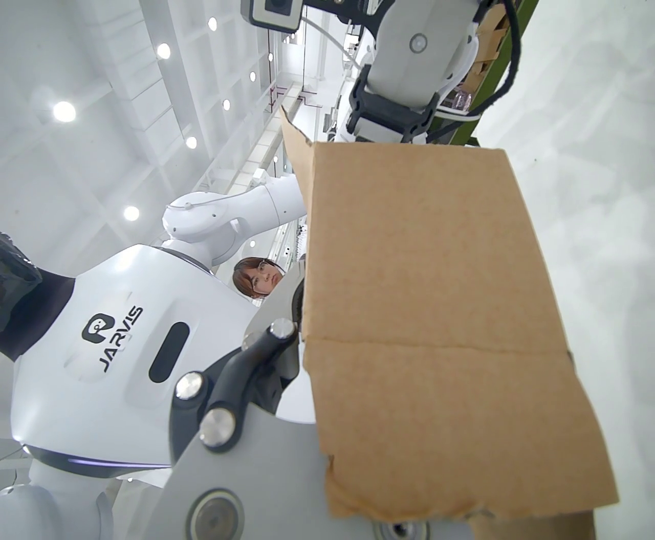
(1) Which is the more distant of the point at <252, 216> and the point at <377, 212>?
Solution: The point at <252, 216>.
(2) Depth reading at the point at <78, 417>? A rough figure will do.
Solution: 0.23 metres.
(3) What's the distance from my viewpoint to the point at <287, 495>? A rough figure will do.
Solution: 0.05 metres.
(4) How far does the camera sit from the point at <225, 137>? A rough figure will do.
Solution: 5.57 metres.
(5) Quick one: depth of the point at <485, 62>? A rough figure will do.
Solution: 0.62 metres.
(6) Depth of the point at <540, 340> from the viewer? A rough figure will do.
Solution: 0.06 metres.
